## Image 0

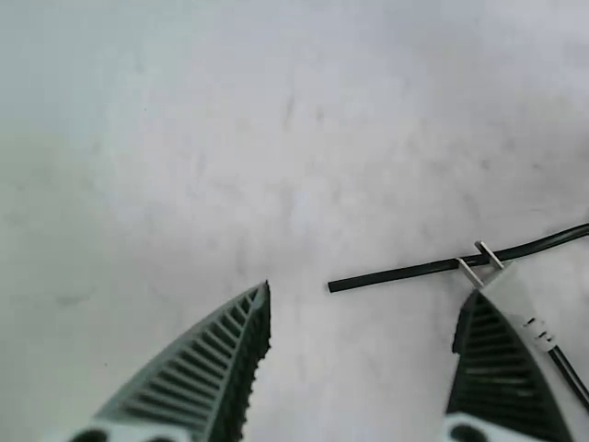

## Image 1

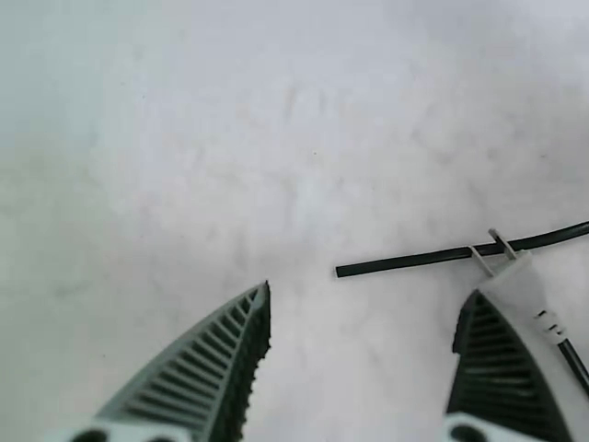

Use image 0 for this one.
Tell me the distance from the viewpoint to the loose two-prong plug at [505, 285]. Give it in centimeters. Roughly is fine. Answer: It's about 17 centimetres away.
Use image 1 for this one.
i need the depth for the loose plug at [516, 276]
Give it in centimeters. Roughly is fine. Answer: About 17 centimetres from the camera.
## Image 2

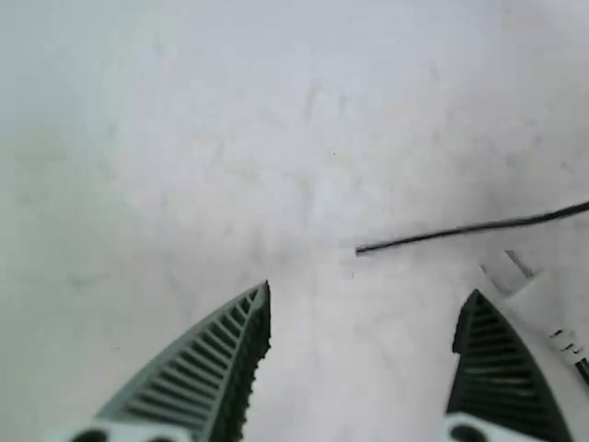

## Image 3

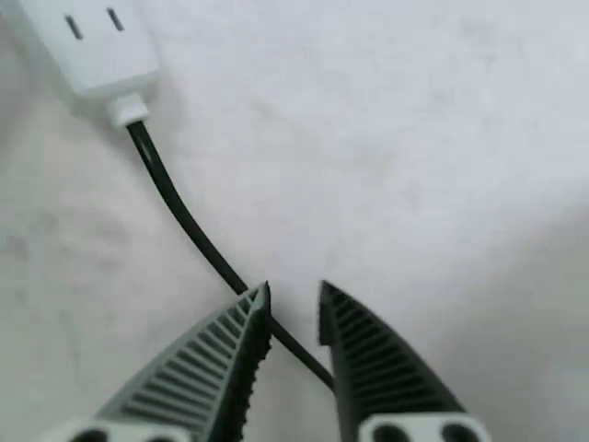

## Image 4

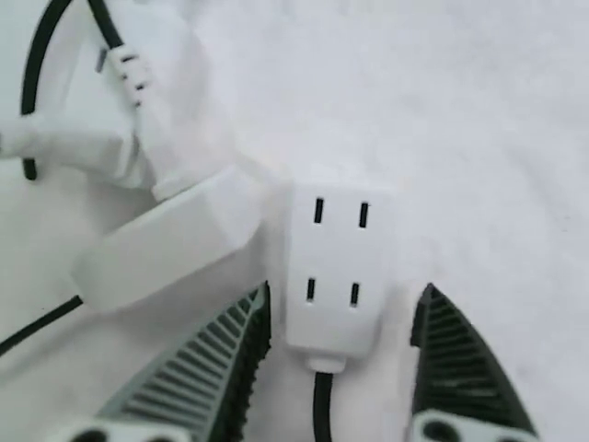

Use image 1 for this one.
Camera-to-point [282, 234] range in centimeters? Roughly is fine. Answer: It's about 17 centimetres away.
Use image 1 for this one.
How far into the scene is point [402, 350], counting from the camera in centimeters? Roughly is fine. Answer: Approximately 17 centimetres.
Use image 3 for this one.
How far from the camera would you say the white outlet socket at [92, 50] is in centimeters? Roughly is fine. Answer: The white outlet socket at [92, 50] sits about 12 centimetres away.
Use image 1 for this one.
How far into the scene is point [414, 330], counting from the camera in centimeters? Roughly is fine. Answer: 17 centimetres, roughly.
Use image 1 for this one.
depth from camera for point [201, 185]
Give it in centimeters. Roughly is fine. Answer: 18 centimetres, roughly.
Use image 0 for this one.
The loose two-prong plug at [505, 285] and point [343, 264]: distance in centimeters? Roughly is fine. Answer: Looks like 7 centimetres.
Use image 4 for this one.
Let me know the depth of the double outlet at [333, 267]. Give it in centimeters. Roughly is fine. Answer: It's 11 centimetres away.
